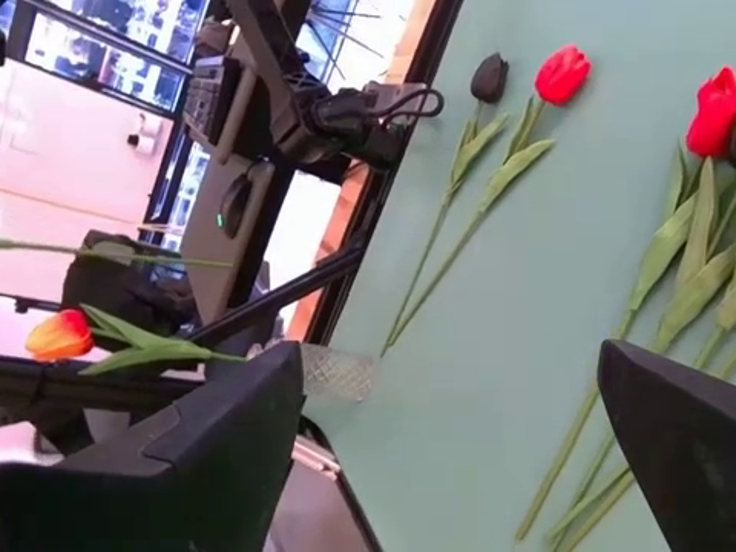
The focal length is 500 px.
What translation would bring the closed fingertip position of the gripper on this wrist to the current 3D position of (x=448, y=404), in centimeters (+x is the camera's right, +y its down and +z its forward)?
(5.3, 9.7, 33.7)

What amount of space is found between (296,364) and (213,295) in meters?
0.996

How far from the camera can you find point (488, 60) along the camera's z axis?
0.483m

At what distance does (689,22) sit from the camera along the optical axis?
324 mm

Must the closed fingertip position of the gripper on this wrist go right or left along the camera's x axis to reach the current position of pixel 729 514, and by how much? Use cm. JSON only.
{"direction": "right", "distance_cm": 3.0}

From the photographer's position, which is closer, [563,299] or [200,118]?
[563,299]

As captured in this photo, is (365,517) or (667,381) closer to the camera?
(667,381)

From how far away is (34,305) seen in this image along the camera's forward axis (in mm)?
2858

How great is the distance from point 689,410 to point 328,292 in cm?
61.4

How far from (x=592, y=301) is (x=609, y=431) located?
89mm

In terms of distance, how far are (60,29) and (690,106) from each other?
328.1 cm

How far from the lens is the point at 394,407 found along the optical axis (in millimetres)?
513

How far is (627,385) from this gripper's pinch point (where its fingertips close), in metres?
0.034

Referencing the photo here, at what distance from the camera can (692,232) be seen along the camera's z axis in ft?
0.898

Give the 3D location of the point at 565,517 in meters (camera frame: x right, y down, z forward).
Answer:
(0.130, 0.159, 0.316)

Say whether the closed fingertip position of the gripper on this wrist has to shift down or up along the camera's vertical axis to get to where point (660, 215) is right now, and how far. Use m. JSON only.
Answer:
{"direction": "up", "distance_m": 0.058}

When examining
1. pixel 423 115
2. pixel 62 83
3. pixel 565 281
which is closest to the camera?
pixel 565 281

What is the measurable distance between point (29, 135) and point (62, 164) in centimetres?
19.1

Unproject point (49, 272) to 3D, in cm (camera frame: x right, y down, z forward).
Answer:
(-172.1, -2.1, 286.0)

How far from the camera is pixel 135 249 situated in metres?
2.207

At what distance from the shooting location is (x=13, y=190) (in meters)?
2.728

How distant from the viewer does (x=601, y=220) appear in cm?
34.8

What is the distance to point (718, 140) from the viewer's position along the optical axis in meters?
0.261

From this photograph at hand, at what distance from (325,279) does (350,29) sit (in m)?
3.011

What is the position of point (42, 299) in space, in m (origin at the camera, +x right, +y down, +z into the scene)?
(-1.766, 0.130, 2.869)

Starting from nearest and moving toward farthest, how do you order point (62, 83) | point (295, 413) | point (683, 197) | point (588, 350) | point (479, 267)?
point (295, 413), point (683, 197), point (588, 350), point (479, 267), point (62, 83)
